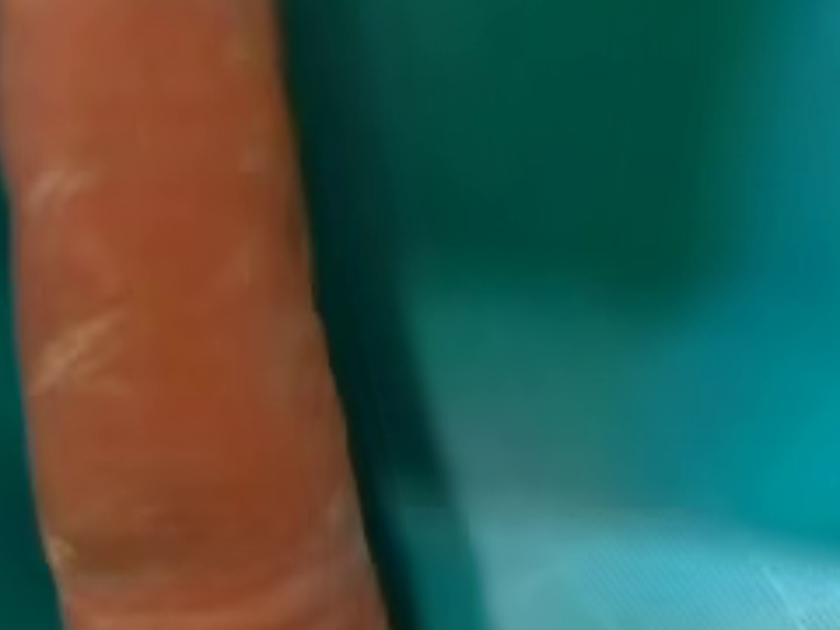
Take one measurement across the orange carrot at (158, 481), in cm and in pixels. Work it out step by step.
True size ≈ 2.0 cm
Opposite edges: (38, 505), (344, 445)
Size in the image = sqrt((344 - 38)^2 + (505 - 445)^2) = 312 px
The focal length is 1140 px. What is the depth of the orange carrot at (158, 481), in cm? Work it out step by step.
Depth = focal length * true size / size in the image = 1140 * 2.0 / 312 = 7.3 cm
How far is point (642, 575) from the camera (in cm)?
9.2
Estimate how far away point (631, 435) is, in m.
0.086
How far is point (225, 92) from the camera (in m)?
0.066
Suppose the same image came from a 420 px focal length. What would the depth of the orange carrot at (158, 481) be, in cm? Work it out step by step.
Depth = focal length * true size / size in the image = 420 * 2.0 / 312 = 2.7 cm
